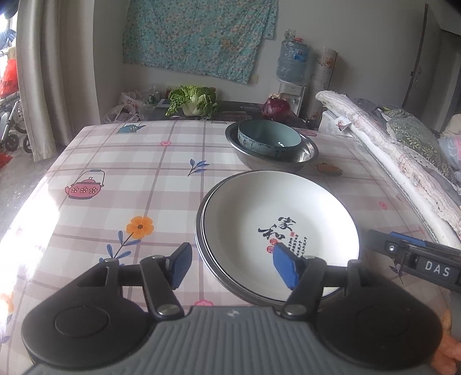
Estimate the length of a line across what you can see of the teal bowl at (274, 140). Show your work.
True size ≈ 10.7 cm
Opposite edges: (238, 129), (299, 146)
Size in pixels = √((299 - 238)² + (146 - 129)²) = 63 px
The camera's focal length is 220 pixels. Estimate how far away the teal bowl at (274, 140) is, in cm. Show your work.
Distance = focal length · true size / size in pixels = 220 · 10.7 / 63 = 37.4 cm
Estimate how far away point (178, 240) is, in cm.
24.0
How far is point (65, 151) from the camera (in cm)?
36.0
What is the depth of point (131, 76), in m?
1.66
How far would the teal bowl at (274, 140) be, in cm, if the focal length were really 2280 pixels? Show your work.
Distance = focal length · true size / size in pixels = 2280 · 10.7 / 63 = 387.2 cm
